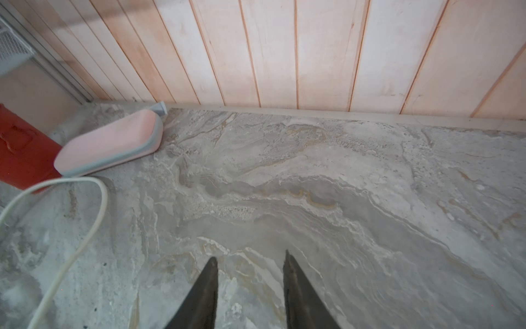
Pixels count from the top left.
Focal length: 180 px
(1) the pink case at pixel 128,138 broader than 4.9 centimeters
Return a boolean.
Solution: True
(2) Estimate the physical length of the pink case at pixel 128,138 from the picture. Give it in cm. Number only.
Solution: 18
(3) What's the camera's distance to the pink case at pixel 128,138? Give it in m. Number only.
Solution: 0.29
